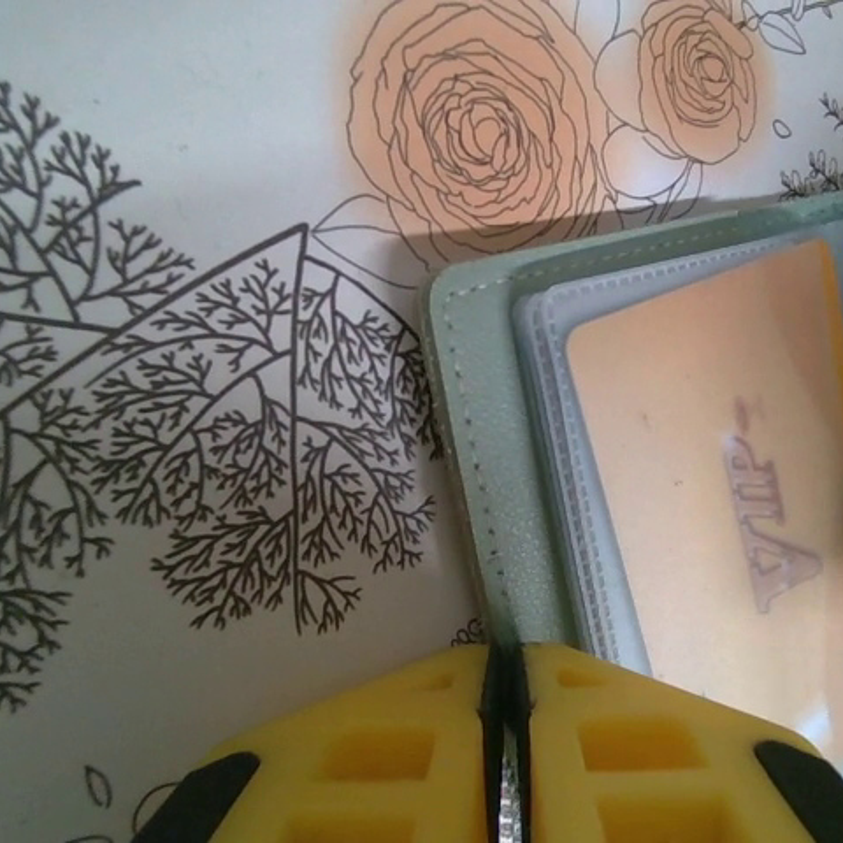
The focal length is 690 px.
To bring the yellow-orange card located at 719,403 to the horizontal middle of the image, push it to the left.
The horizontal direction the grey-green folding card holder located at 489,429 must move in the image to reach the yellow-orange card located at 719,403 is right.
